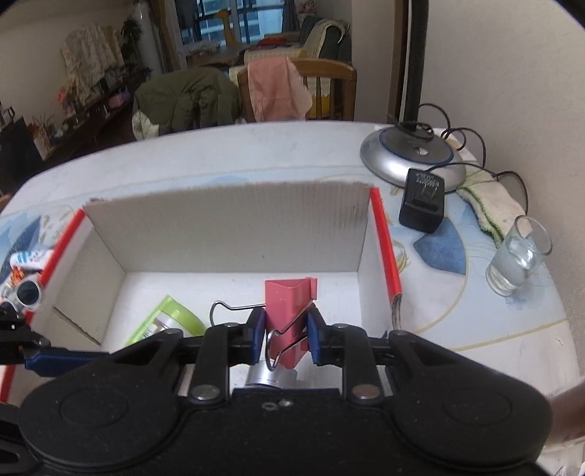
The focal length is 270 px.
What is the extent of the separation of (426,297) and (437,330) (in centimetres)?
3.8

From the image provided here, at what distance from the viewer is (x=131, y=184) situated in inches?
16.95

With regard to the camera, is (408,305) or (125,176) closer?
(408,305)

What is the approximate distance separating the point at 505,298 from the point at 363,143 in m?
0.33

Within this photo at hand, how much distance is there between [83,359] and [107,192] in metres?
0.42

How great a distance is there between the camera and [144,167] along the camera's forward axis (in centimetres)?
46.4

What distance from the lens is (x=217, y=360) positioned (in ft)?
0.24

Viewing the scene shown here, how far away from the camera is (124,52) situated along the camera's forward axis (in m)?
2.83

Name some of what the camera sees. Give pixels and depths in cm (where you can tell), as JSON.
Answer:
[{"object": "pink binder clip", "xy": [289, 315], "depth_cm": 13.4}, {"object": "black power adapter", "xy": [422, 205], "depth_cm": 28.4}, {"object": "silver cap", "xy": [267, 377]}, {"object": "folded cloth", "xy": [490, 205], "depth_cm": 30.5}]

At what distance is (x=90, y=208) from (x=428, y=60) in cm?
89.4

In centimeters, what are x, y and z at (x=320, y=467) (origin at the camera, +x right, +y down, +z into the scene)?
(0.6, 3.7, 3.6)

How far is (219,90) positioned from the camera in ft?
3.26

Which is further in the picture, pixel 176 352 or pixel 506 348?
pixel 506 348

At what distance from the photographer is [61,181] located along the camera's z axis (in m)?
0.51

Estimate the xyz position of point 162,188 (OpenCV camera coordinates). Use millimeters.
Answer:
(-204, -101, 409)

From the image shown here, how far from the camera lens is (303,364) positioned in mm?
219

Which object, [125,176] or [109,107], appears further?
[109,107]

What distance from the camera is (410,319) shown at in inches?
9.33
